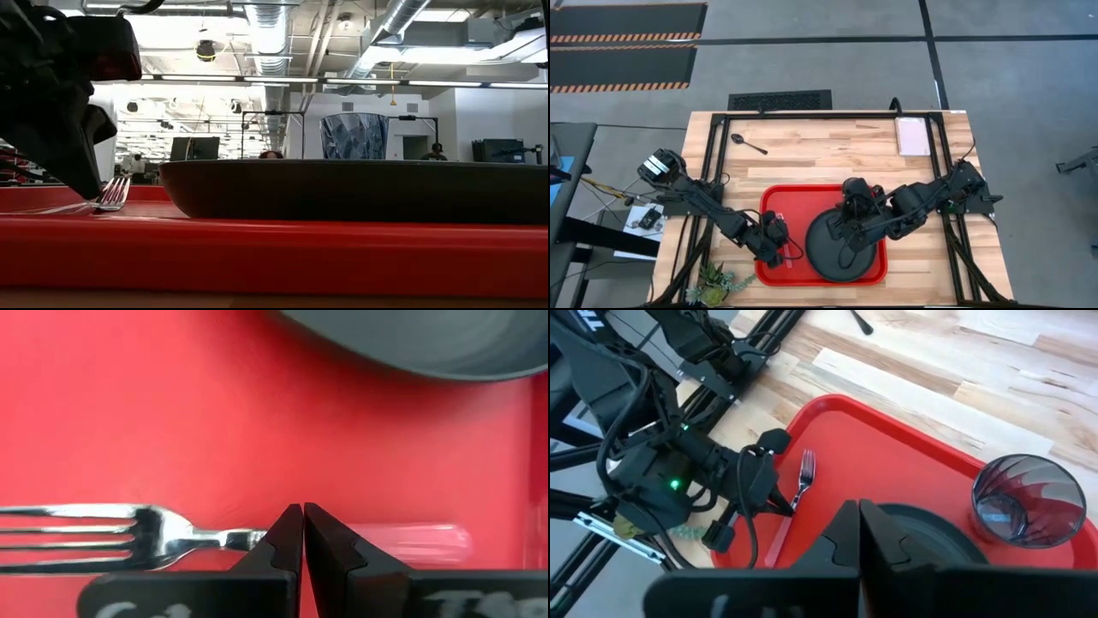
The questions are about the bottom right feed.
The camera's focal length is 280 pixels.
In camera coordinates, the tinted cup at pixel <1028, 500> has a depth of 12.4 inches.
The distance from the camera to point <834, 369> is 20.9 inches.
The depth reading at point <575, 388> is 10.6 inches.
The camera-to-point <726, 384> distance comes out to 22.7 inches.
